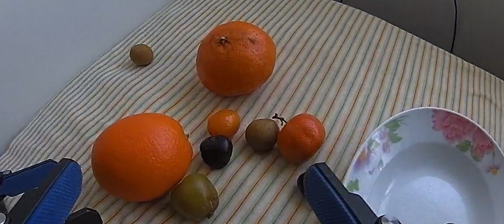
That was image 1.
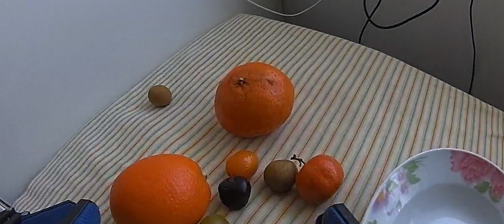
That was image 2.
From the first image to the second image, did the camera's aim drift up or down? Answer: Up.
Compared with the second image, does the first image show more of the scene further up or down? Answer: Down.
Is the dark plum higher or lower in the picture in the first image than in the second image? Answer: Higher.
